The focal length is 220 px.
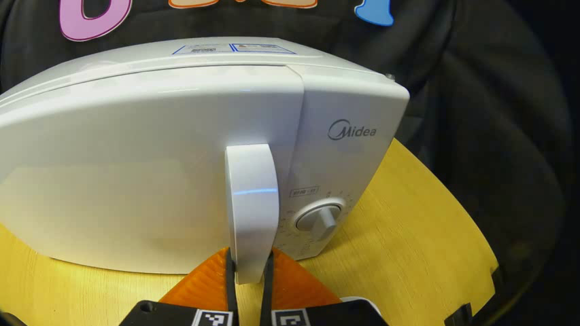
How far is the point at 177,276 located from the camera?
194 mm

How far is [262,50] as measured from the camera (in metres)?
0.129

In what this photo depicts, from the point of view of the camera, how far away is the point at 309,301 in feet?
0.254

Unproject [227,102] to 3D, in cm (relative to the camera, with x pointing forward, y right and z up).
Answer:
(7.7, -2.3, 2.6)

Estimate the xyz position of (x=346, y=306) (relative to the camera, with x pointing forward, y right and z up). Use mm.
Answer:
(67, 26, -64)

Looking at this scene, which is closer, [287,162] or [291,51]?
[287,162]

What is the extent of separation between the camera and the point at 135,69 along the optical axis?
0.078m

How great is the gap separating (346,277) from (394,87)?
257 mm

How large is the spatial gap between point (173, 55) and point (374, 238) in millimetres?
348

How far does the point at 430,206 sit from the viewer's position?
1.187 ft

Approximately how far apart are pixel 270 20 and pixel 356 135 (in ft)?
1.556

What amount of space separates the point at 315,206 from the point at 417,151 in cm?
89.7

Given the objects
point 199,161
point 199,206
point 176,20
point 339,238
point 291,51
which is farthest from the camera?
point 176,20

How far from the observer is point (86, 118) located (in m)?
0.059

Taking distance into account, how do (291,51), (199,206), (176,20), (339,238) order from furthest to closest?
(176,20) → (339,238) → (291,51) → (199,206)

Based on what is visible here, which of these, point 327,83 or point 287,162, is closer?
point 327,83

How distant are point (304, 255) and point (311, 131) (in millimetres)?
180

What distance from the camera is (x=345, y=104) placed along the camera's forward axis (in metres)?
0.097

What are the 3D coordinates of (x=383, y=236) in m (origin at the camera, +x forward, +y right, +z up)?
(0.302, 0.151, -0.128)

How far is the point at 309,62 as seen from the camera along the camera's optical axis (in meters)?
0.110

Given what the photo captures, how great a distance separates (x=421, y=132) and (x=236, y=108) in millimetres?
927

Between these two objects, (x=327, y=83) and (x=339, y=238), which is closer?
(x=327, y=83)

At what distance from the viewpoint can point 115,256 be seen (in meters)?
0.138
